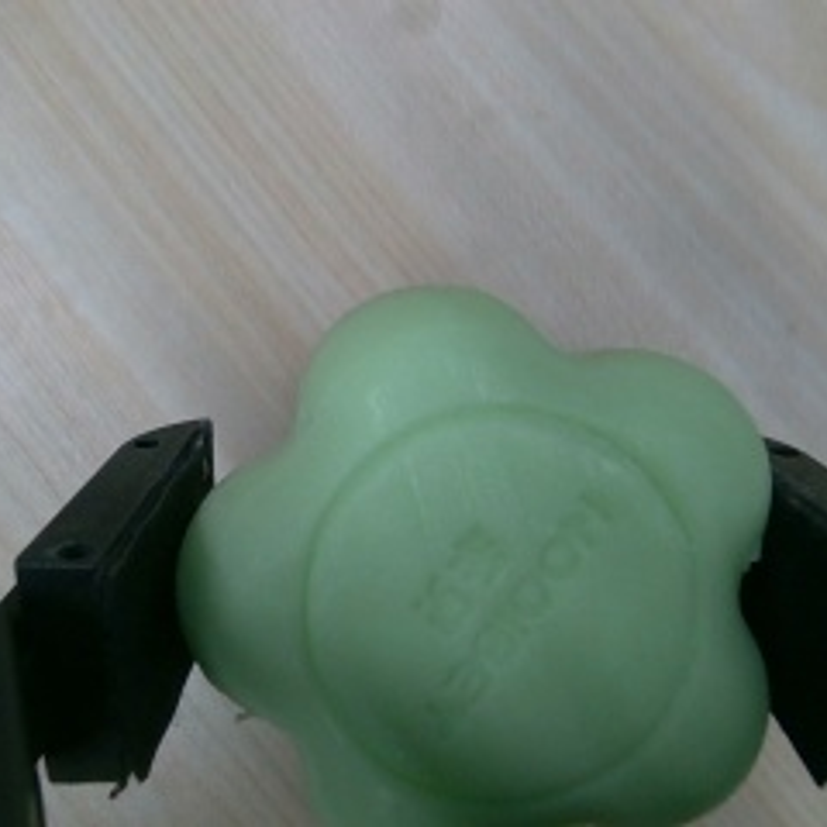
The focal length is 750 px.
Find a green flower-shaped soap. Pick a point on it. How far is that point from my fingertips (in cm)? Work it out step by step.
Where the fingertips would meet: at (437, 456), depth ≈ 11.2 cm
Green flower-shaped soap: at (463, 570), depth ≈ 6.8 cm
Ahead = object depth - fingertip depth = 6.8 - 11.2 = -4.4 cm
Right of the fingertips ≈ -0.1 cm
Down from the fingertips ≈ 0.8 cm
Total distance = sqrt(ahead^2 + right^2 + down^2) = sqrt((-4.4)^2 + (-0.1)^2 + 0.8^2) = 4.5 cm
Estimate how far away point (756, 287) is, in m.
0.13
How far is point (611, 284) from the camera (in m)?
0.13
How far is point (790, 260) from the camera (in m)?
0.13
